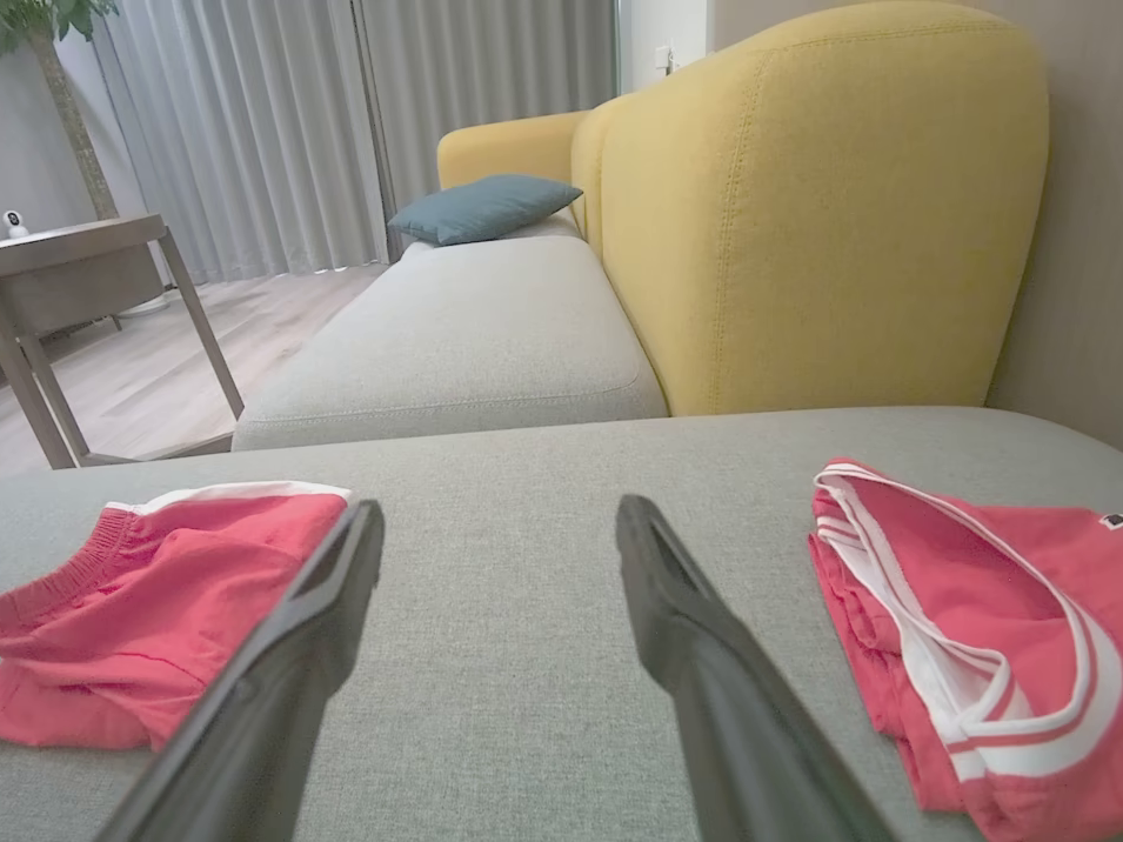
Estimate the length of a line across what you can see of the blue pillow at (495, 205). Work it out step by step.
True size ≈ 51.5 cm
Edges: (406, 233), (566, 184)
Apparent size = √((566 - 406)² + (233 - 184)²) = 167 px
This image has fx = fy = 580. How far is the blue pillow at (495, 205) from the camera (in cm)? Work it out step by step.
Distance from the camera = focal length · true size / apparent size = 580 · 51.5 / 167 = 178.9 cm
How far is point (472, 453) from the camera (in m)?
0.476
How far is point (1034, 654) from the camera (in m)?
0.210
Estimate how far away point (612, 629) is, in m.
0.284
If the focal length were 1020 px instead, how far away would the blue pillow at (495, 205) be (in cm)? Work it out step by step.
Distance from the camera = focal length · true size / apparent size = 1020 · 51.5 / 167 = 314.6 cm
